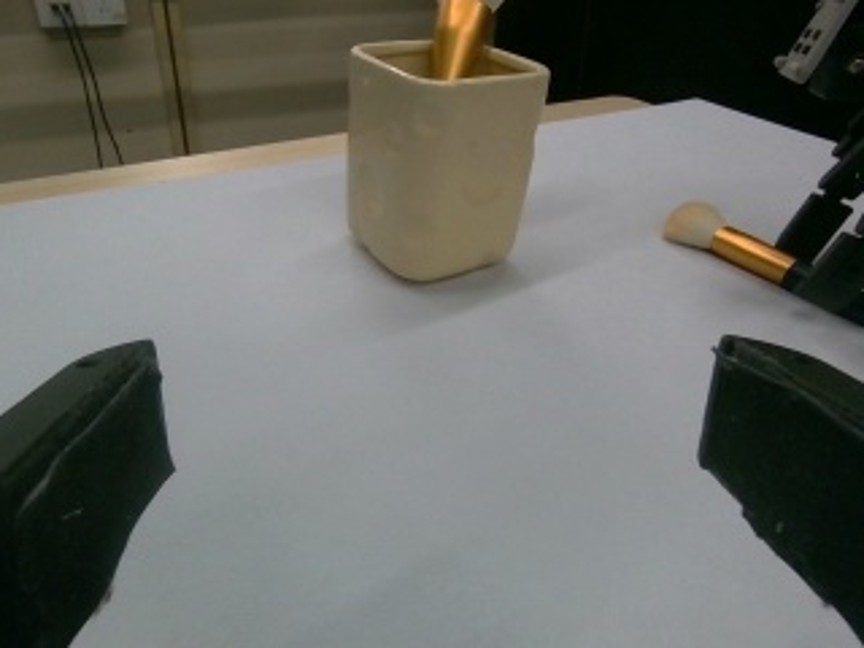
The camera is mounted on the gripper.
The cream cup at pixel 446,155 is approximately 9.7 centimeters in width.
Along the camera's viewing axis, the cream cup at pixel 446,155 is 27.3 centimeters out.
